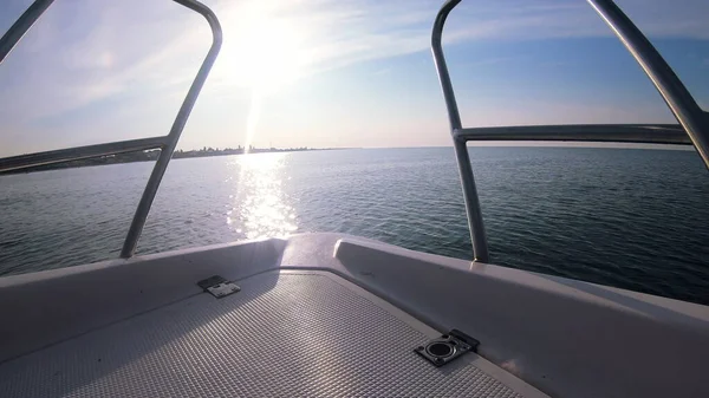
true length of the metal deck latch at [447, 347] (metres): 0.075
